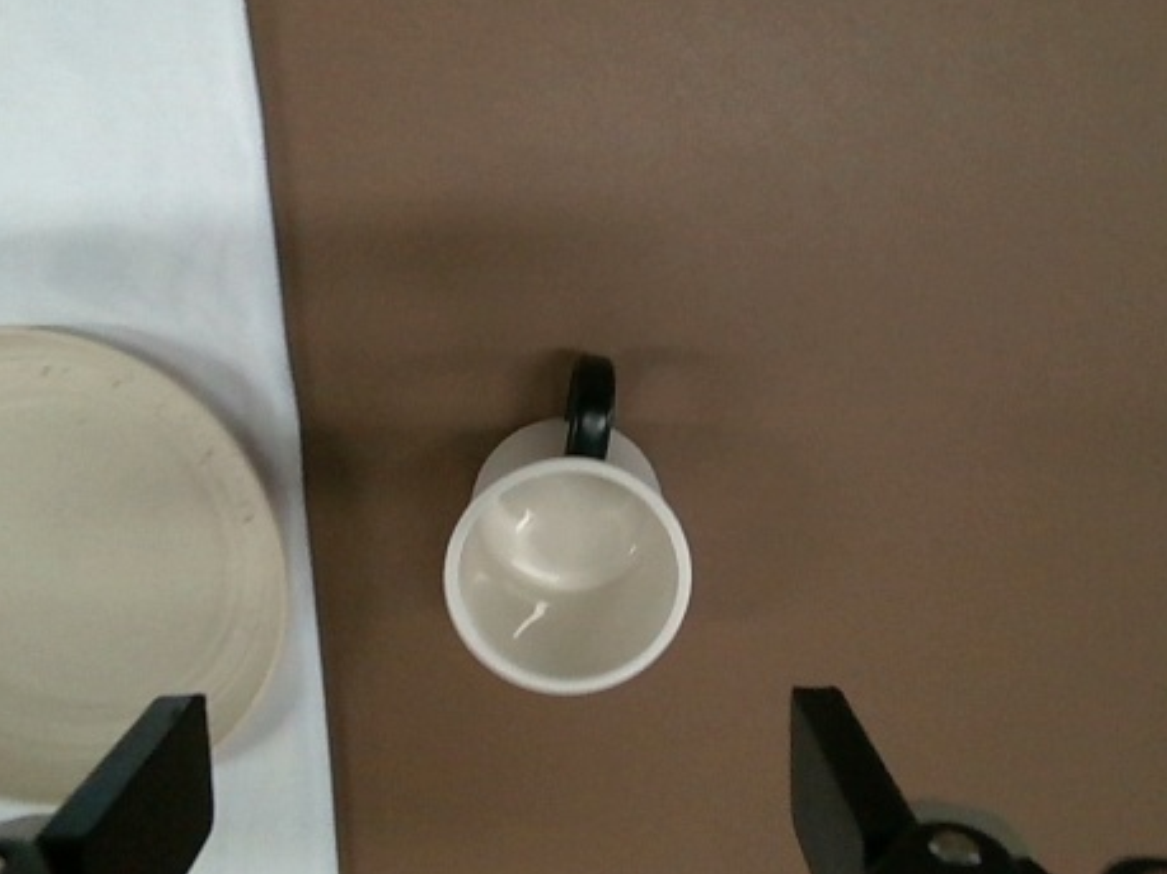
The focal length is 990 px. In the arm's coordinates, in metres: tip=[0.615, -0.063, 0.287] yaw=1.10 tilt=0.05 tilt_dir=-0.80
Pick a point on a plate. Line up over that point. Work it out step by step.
Plate: at (31, 542)
Spot straight below the gripper: (546, 373)
Offset right in the image ≈ -0.244 m
Offset up in the image ≈ -0.076 m
Image right, in the arm's axes = (cos(yaw), sin(yaw)) = (cos(1.10), sin(1.10)) = (0.454, 0.891)
Image up, in the arm's axes = (-sin(yaw), cos(yaw)) = (-0.891, 0.454)
Move = offset right × image right + offset up × image up = -0.244 × (0.454, 0.891) + (-0.076) × (-0.891, 0.454) = (-0.043, -0.252) m
Goal = tip + move = (0.615, -0.063) + (-0.043, -0.252) = (0.572, -0.315) m
Distance to move = √((-0.043)² + (-0.252)²) = 0.256 m
Lined up before the move (within 0.02 m)? 0.256 ≥ 0.02, so no
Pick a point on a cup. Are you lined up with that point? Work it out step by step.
Cup: at (568, 550)
Spot straight below the gripper: (546, 373)
Offset right in the image ≈ 0.009 m
Offset up in the image ≈ -0.083 m
Image right, in the arm's axes = (cos(yaw), sin(yaw)) = (cos(1.10), sin(1.10)) = (0.454, 0.891)
Image up, in the arm's axes = (-sin(yaw), cos(yaw)) = (-0.891, 0.454)
Move = offset right × image right + offset up × image up = 0.009 × (0.454, 0.891) + (-0.083) × (-0.891, 0.454) = (0.078, -0.030) m
Goal = tip + move = (0.615, -0.063) + (0.078, -0.030) = (0.693, -0.093) m
Distance to move = √(0.078² + (-0.030)²) = 0.084 m
Lined up (within 0.02 m)? 0.084 ≥ 0.02, so no
